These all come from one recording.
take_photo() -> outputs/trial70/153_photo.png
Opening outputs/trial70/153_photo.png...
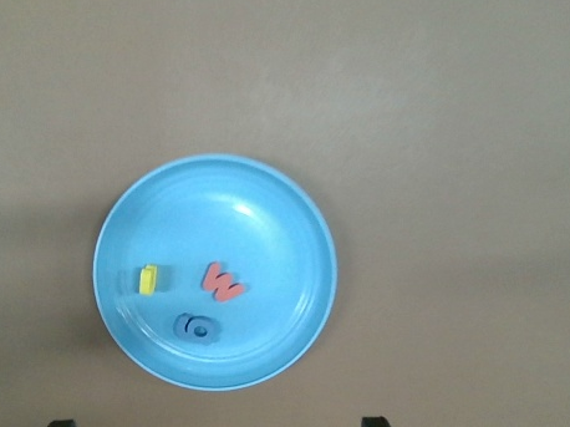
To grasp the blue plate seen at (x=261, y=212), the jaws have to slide right.
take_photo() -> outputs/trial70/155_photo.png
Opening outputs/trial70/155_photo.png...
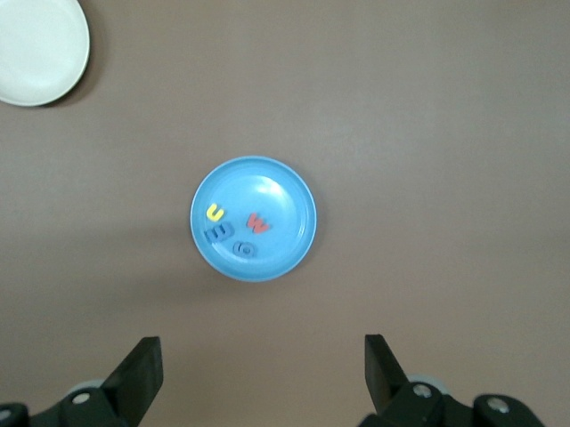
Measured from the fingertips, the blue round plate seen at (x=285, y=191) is 40.0 centimeters away.
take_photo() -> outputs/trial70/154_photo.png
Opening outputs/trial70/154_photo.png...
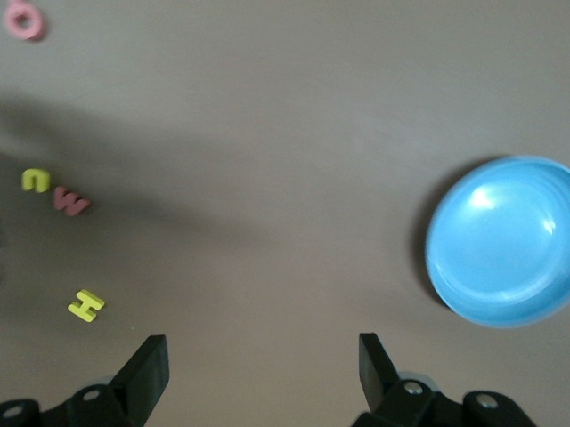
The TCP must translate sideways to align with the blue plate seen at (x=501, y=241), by 26.6 centimeters right.
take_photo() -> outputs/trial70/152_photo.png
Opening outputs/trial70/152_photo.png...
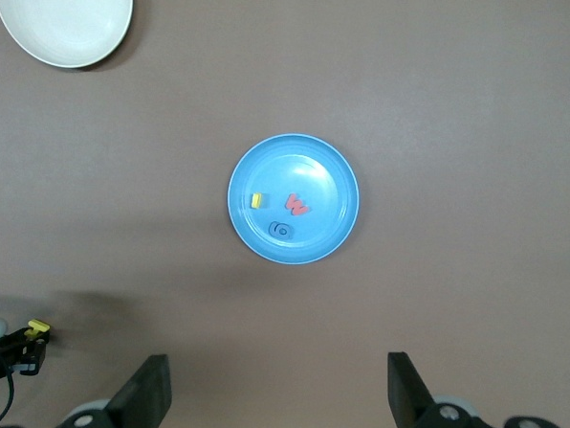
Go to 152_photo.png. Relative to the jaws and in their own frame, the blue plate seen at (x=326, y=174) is 4.9 centimeters right, 8.7 centimeters up and 41.5 centimeters forward.
